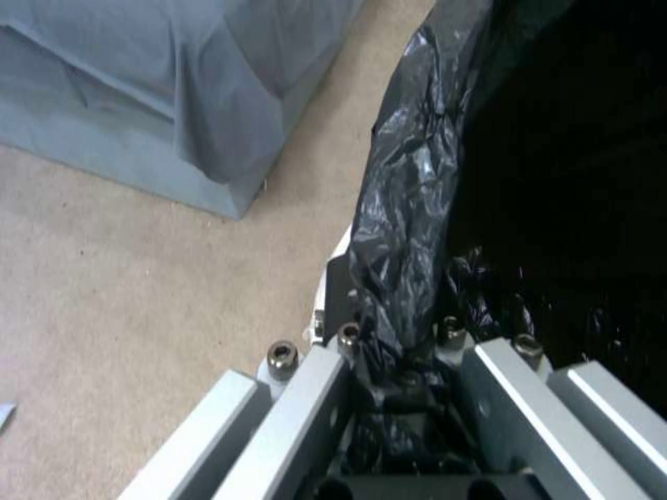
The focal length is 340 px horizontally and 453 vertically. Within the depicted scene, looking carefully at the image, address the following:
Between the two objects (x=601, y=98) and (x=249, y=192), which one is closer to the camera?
(x=601, y=98)

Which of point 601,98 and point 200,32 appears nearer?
point 601,98

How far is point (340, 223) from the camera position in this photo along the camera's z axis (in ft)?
2.035

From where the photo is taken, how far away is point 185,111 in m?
0.455

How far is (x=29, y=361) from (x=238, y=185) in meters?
0.404

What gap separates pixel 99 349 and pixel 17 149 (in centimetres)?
60.5

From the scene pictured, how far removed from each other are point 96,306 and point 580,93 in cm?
70.1

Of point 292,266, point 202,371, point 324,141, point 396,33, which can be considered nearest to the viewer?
point 202,371

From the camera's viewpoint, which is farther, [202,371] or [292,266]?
[292,266]

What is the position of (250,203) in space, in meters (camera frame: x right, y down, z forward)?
(-0.159, -0.075, 0.666)

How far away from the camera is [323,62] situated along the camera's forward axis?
2.551 feet

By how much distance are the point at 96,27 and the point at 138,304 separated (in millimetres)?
324

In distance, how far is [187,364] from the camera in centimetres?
52.3

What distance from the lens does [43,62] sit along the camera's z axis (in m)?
0.533

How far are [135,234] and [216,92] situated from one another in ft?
1.119

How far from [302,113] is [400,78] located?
703mm

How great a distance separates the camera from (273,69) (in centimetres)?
55.0

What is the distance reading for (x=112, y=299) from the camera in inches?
23.58

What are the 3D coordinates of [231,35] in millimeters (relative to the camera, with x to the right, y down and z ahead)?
(-134, -220, 453)

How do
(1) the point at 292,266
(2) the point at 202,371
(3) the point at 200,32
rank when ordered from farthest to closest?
(1) the point at 292,266, (2) the point at 202,371, (3) the point at 200,32

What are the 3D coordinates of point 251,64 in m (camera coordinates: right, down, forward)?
(-0.117, -0.208, 0.494)

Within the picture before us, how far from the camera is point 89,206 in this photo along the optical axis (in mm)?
724

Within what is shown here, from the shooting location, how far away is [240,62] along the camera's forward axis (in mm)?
464
